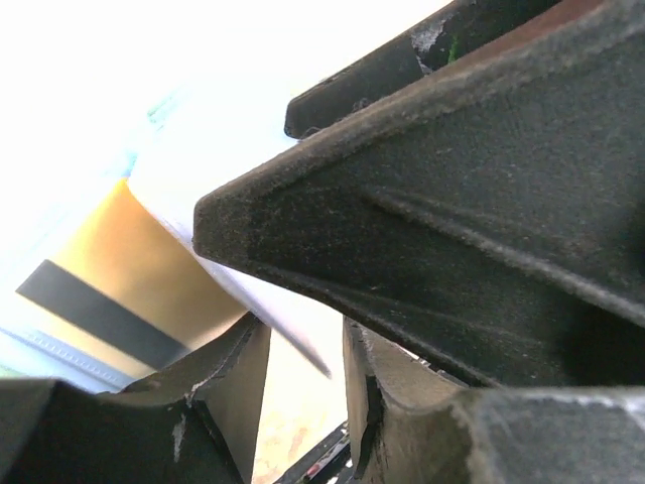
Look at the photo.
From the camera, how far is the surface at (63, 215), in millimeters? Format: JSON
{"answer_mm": 130}

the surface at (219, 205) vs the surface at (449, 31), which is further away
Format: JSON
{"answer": "surface at (449, 31)"}

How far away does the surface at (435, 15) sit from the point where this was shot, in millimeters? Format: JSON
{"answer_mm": 116}

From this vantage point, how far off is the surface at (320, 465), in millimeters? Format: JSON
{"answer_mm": 225}

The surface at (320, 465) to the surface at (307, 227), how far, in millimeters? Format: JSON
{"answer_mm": 205}

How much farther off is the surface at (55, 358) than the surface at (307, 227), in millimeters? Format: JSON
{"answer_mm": 64}

